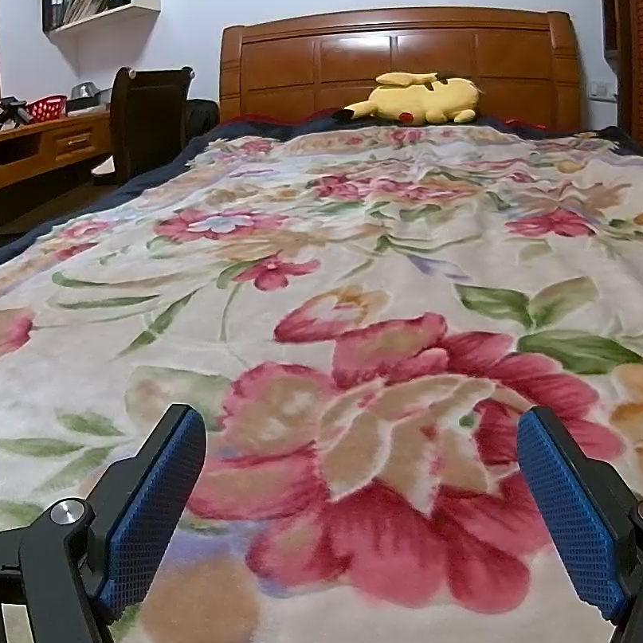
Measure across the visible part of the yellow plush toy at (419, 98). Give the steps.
Real span ≈ 36.1 cm
Opposite edges: (368, 98), (477, 100)
Span in pixels = √((477 - 368)² + (100 - 98)²) = 109 px
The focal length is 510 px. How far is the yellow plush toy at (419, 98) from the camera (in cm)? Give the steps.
Distance from the camera = focal length · real span / span in pixels = 510 · 36.1 / 109 = 168.9 cm
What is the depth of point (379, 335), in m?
0.397
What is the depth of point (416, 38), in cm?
171.8
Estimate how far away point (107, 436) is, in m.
0.279
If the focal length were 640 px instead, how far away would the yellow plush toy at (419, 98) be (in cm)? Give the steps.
Distance from the camera = focal length · real span / span in pixels = 640 · 36.1 / 109 = 212.0 cm
